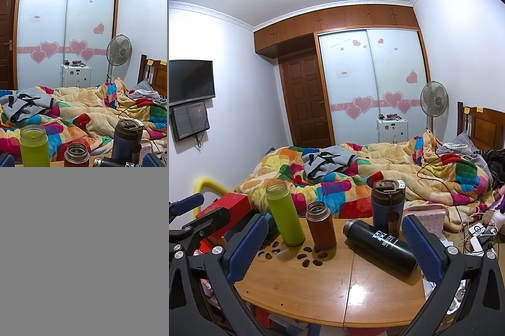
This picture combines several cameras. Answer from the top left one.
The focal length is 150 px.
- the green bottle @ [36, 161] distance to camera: 0.3m.
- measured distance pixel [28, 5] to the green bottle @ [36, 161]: 2.2m.
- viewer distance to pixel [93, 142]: 0.7m.
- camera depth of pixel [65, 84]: 1.9m.
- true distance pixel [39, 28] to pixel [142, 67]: 1.5m.
